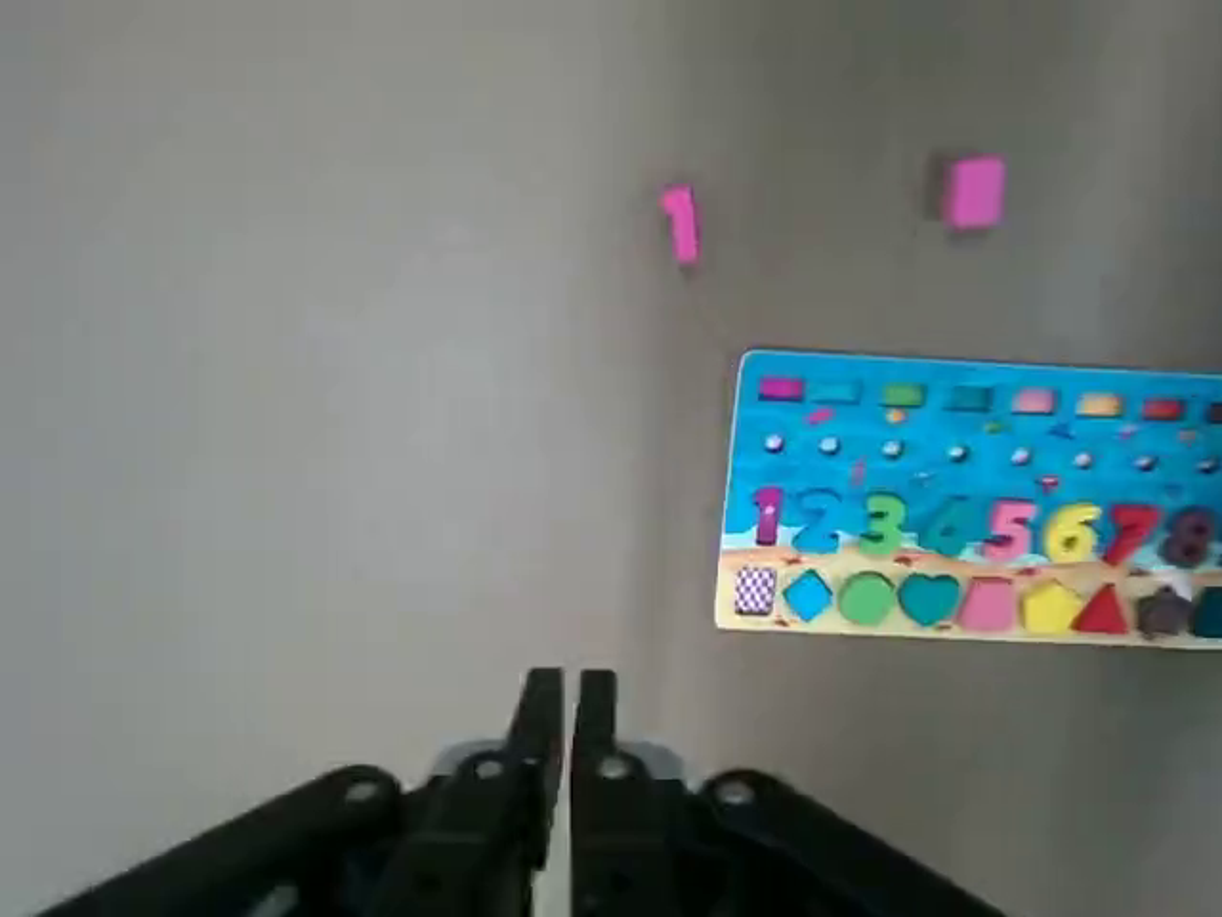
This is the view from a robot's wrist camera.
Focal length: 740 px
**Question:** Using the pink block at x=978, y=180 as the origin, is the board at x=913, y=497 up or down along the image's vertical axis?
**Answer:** down

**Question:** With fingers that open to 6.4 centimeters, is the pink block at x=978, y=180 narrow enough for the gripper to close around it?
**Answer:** Yes.

